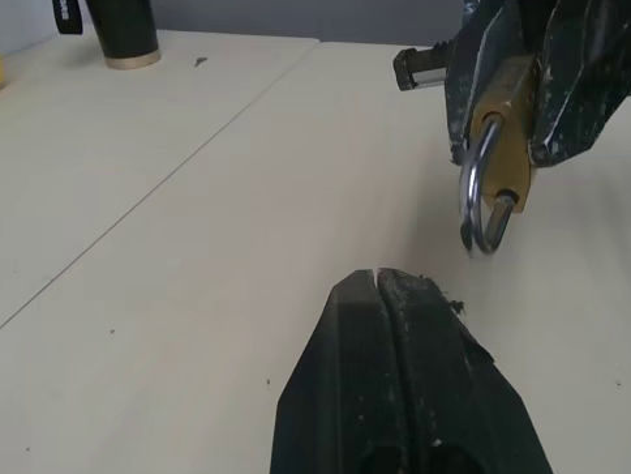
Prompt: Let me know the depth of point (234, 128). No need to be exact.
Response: Around 43 centimeters.

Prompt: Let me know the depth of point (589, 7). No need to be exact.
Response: Around 11 centimeters.

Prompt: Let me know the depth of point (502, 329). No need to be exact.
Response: Around 24 centimeters.

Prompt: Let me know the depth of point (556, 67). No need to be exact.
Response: Around 10 centimeters.

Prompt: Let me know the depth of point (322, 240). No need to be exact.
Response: Around 30 centimeters.

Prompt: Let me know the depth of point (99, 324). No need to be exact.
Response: Around 26 centimeters.

